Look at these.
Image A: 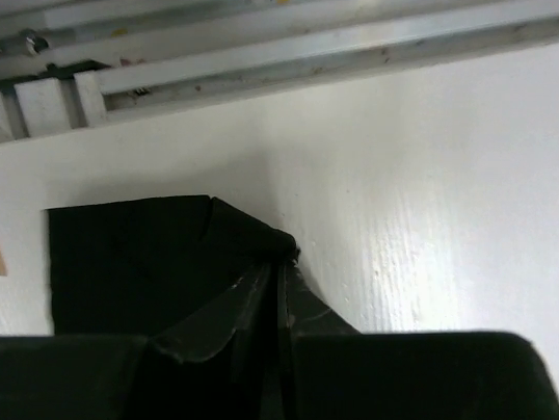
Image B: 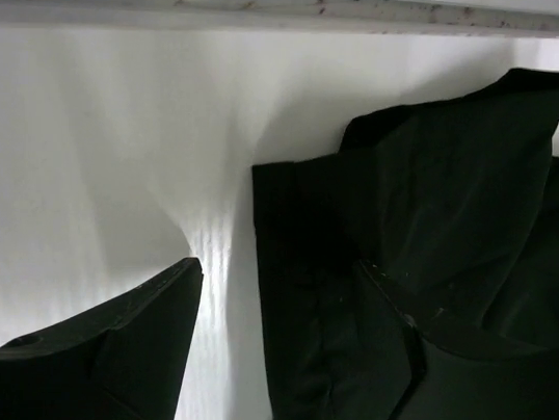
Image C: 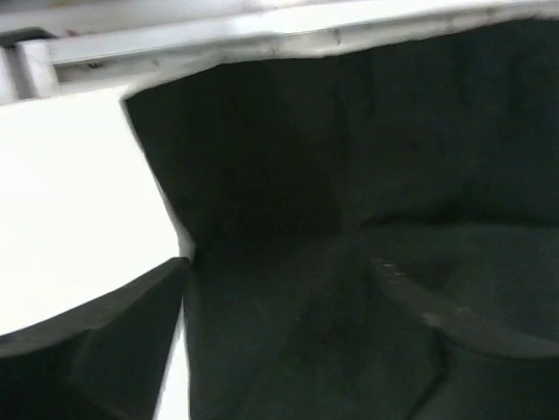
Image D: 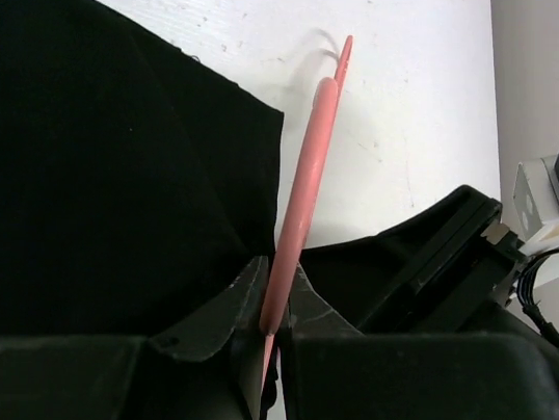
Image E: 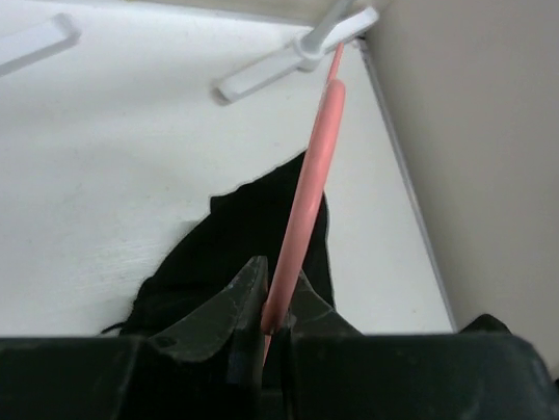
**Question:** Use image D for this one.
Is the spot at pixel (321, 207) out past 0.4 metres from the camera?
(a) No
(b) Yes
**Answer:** a

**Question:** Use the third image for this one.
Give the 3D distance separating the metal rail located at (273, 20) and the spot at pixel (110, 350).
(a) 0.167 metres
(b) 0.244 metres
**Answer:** a

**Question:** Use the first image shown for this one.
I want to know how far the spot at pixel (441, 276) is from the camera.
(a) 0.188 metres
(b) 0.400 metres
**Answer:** a

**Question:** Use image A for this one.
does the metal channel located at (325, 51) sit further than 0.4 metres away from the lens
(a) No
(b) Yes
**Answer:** a

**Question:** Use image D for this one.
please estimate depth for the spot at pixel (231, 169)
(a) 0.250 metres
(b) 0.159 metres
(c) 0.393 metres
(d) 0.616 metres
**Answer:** a

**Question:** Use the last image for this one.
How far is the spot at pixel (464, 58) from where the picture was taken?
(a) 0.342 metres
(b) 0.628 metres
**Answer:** b

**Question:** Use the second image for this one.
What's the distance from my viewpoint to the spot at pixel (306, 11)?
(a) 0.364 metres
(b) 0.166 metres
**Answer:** b

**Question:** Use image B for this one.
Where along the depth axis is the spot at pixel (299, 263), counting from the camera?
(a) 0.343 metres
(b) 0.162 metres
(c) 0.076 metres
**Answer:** b

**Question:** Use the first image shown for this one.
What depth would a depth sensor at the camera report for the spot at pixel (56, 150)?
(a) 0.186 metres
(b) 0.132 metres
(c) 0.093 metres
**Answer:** a

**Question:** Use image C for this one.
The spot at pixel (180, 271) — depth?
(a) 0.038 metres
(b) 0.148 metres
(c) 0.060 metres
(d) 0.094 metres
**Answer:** b

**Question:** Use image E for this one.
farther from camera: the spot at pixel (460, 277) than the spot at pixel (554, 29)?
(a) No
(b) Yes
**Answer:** b

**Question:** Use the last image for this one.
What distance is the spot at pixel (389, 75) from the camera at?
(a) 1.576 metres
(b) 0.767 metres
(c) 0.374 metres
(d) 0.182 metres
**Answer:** b

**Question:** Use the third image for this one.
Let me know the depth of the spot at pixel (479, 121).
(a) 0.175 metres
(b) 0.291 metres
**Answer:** a

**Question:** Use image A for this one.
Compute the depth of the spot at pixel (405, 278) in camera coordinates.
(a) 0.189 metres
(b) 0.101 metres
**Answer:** a

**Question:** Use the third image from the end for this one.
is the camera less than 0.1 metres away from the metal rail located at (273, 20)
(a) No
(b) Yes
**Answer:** a

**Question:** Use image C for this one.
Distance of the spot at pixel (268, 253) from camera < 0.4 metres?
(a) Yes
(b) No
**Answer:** a

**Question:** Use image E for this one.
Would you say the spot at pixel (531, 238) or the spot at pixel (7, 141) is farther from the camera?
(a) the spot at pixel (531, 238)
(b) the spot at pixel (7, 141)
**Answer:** a

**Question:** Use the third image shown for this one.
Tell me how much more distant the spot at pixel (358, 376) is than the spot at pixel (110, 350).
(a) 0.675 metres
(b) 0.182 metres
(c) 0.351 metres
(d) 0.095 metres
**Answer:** d

